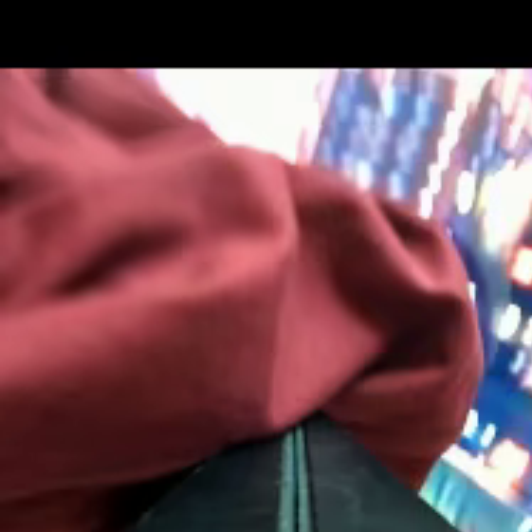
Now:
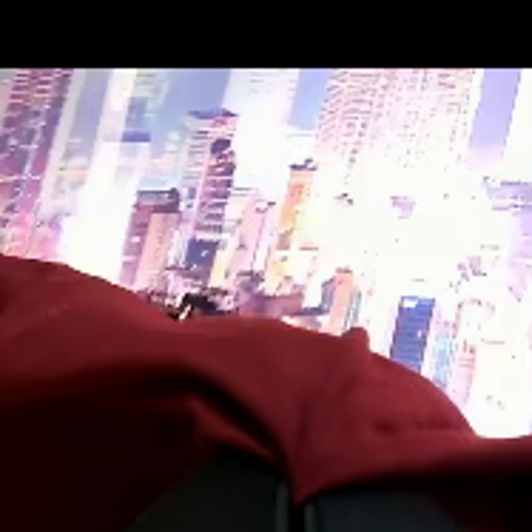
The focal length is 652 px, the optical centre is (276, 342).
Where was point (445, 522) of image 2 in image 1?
on the gripper
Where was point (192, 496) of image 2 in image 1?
on the gripper
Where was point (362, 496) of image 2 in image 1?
on the gripper
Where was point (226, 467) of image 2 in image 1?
on the gripper
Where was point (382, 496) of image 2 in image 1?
on the gripper
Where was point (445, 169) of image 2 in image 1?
out of view
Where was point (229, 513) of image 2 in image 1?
on the gripper
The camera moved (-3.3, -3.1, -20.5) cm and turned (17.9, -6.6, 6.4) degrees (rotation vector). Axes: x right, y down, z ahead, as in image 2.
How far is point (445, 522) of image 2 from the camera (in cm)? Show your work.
In image 1: it moves with the camera, so can't triangulate
Depth ≈ 9.8 cm
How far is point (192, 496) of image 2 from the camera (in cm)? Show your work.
In image 1: it moves with the camera, so can't triangulate
Depth ≈ 10.9 cm
